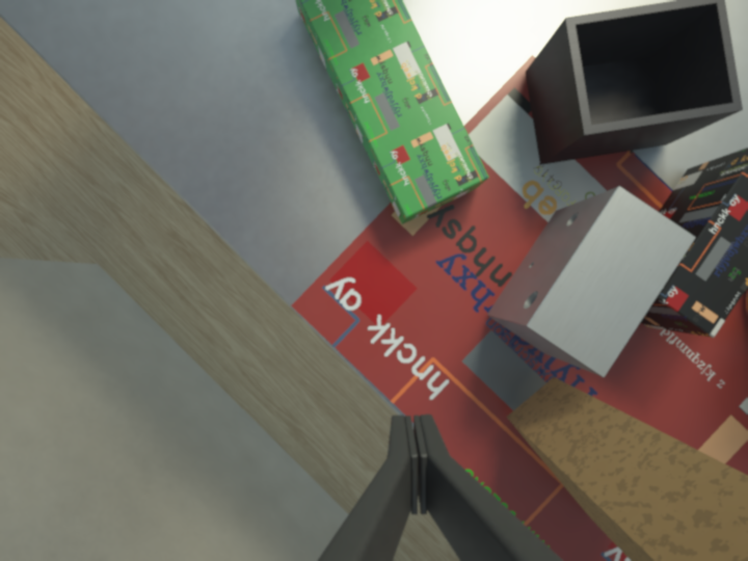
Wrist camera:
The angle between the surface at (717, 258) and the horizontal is 0 degrees.
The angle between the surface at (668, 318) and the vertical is 0 degrees.
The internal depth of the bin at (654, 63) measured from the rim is 6.1 cm.
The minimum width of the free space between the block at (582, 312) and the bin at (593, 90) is 3.6 cm.
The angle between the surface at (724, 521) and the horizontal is 90 degrees.
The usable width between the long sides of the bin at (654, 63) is 6.1 cm.
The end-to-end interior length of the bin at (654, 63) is 8.7 cm.
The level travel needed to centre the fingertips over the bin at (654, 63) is 23.9 cm.
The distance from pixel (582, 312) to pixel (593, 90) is 18.2 cm.
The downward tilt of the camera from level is 89 degrees.
